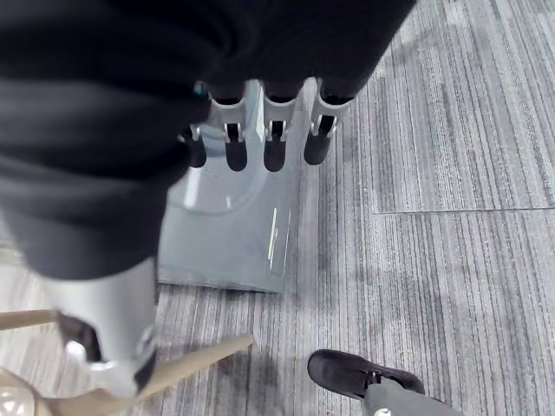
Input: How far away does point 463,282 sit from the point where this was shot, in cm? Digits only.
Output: 45.4
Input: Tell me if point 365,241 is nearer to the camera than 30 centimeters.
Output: No
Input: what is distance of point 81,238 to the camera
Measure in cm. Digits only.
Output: 6.1
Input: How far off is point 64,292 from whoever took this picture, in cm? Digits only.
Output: 7.0
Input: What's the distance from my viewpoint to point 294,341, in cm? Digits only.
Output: 50.0
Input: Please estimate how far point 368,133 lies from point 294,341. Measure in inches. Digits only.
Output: 17.5
